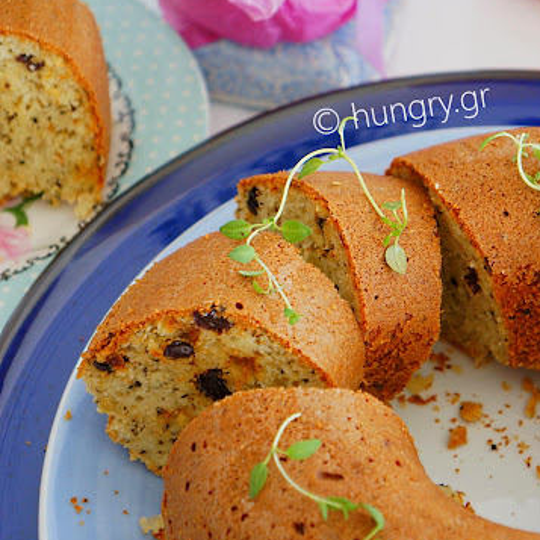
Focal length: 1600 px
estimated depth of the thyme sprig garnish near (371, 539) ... 44.1 cm
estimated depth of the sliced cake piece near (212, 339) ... 48.3 cm
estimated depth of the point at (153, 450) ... 51.3 cm
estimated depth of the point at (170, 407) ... 50.2 cm
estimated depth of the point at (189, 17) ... 64.0 cm
